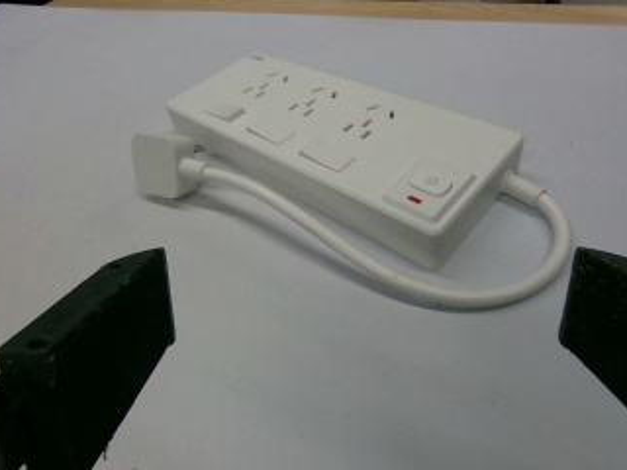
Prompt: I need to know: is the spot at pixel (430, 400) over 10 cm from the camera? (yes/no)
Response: Yes

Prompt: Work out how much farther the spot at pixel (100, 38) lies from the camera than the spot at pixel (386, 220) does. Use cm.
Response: 27.1 cm

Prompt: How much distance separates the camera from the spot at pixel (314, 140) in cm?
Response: 23.6 cm

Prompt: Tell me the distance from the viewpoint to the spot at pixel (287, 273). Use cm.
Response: 20.9 cm

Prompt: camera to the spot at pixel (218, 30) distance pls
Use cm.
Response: 43.3 cm

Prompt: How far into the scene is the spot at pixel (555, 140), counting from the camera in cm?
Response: 24.4 cm

